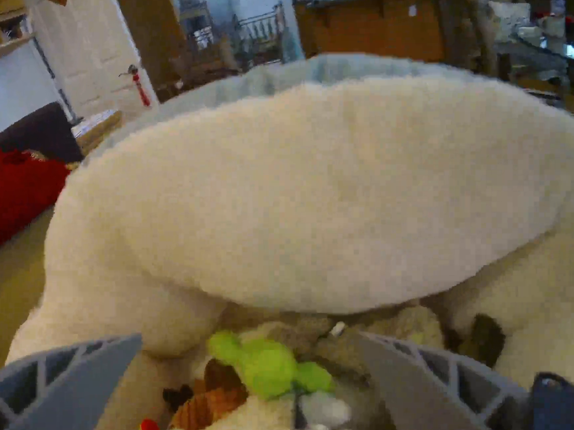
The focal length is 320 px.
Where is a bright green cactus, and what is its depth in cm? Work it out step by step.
Position in the image: (269, 371)
Endpoints: (253, 394), (282, 344)
Size in the image = √((282 − 253)² + (394 − 344)²) = 58 px
Physical size ≈ 3.5 cm
Depth = focal length × physical size / size in the image = 320 × 3.5 / 58 = 19.3 cm
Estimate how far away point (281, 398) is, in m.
0.187
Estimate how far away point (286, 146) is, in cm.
18.0
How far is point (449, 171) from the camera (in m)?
0.170
